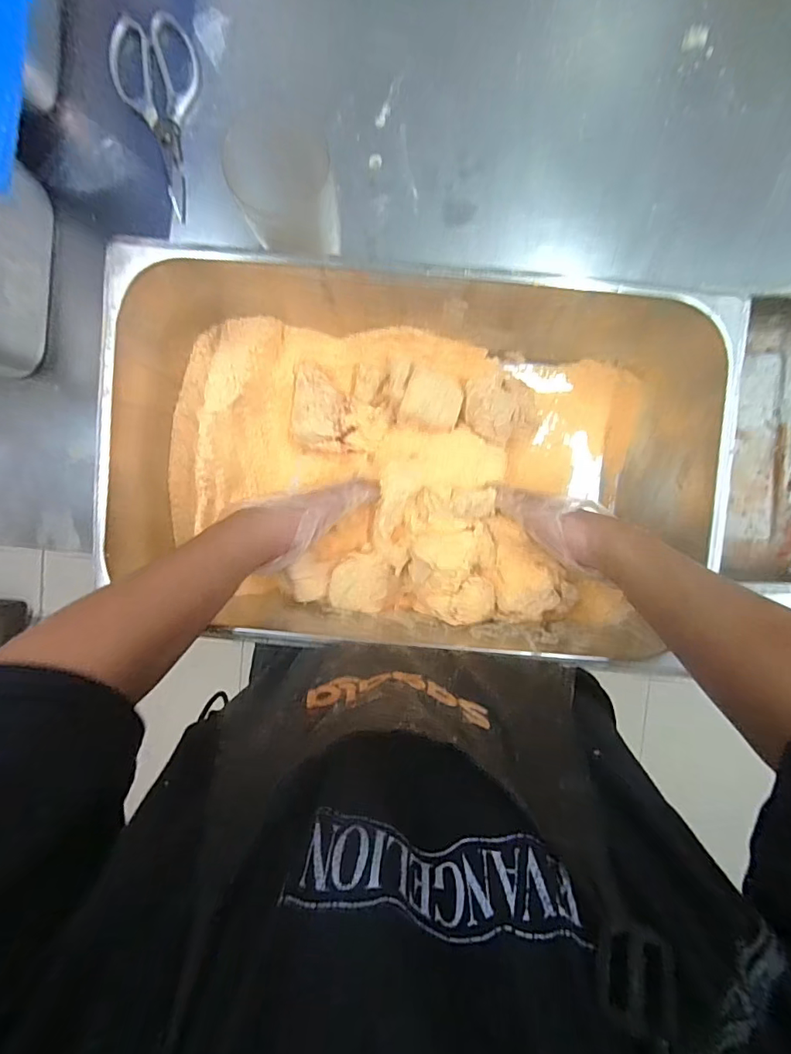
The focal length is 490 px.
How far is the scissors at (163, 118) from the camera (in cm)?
51.2
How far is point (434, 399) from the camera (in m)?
0.454
